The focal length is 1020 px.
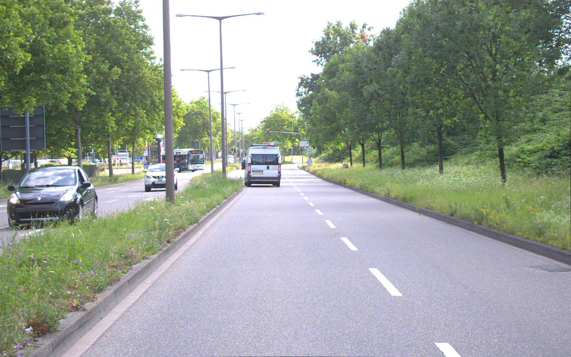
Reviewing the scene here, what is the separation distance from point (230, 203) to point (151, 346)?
2442 cm

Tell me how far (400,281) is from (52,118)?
51.6 metres

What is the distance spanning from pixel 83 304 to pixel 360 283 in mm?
4740

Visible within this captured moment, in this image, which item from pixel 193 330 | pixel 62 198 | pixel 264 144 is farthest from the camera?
pixel 264 144

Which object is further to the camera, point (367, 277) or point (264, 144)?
point (264, 144)

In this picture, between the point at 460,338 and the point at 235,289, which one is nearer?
the point at 460,338

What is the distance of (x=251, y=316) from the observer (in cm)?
1009

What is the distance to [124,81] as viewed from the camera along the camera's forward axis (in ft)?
252

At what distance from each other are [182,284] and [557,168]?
94.0ft

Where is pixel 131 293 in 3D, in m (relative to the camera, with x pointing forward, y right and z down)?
(11.31, -1.70, 1.31)

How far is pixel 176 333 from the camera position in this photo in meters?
9.14

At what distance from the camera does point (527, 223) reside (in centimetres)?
1928

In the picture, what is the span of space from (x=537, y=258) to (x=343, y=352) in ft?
29.3

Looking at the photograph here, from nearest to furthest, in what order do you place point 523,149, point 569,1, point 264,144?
point 569,1 < point 523,149 < point 264,144

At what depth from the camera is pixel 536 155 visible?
4496 centimetres

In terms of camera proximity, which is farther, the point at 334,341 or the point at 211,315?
the point at 211,315

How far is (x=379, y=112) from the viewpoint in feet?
226

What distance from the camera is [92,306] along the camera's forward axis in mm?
9270

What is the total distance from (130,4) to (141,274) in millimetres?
68240

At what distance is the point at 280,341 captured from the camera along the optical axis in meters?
8.68

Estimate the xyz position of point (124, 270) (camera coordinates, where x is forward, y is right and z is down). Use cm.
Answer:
(1154, -180, 107)

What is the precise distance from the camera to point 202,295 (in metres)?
11.6

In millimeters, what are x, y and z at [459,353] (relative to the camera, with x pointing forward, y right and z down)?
(8126, 1405, 1418)
